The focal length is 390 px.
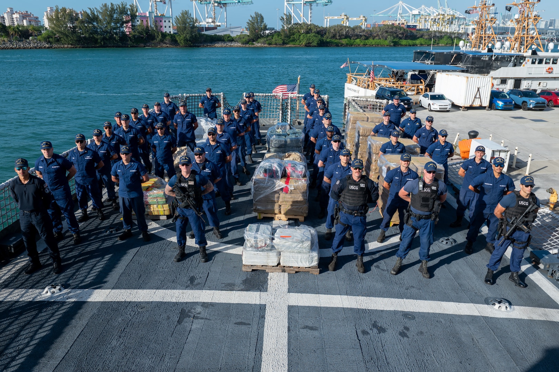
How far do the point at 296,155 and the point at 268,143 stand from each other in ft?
7.38

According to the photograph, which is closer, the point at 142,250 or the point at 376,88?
the point at 142,250

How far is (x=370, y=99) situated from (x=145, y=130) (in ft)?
34.2

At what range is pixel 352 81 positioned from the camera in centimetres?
3591

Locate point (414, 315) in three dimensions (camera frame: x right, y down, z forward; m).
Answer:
(2.03, 1.95, 5.79)

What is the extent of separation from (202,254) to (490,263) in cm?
505

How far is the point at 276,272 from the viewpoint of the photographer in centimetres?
679

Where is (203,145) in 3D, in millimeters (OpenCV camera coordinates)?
(-1854, -990, 9430)

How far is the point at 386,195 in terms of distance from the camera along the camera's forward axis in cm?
847

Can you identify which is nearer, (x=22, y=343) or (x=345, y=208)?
(x=22, y=343)

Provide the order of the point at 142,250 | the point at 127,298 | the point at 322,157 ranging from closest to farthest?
the point at 127,298, the point at 142,250, the point at 322,157

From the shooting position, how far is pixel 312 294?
6.24 meters

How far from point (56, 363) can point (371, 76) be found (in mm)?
29481

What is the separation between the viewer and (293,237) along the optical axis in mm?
6645

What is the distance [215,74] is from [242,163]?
49640 millimetres

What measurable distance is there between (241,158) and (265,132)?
5.20 m

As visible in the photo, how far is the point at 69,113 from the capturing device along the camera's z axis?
109ft

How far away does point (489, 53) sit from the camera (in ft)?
105

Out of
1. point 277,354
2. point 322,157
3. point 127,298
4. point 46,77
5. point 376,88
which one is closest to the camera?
point 277,354

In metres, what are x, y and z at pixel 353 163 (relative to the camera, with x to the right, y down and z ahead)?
(1.30, -0.40, 6.73)

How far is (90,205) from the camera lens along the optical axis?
31.0 feet

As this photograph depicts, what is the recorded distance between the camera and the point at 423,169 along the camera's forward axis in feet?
27.1

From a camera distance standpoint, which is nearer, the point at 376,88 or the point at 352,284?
the point at 352,284
